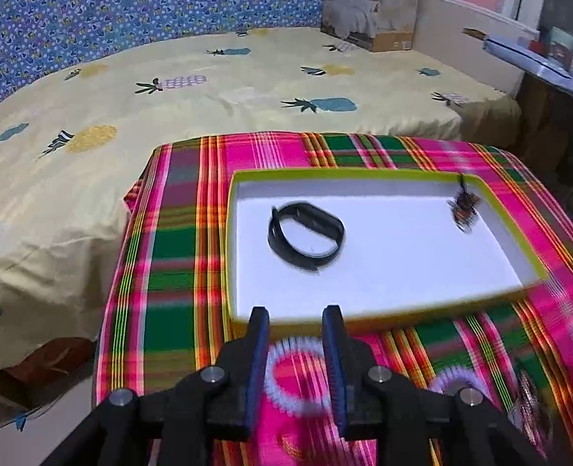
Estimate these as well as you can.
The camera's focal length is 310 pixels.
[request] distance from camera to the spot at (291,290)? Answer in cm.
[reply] ~22.4 centimeters
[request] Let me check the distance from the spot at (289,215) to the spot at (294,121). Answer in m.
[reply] ~0.357 meters
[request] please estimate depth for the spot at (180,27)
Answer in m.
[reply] ~1.011 meters
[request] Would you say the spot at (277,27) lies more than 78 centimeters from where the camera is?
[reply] Yes
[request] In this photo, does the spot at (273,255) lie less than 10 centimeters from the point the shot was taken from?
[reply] No
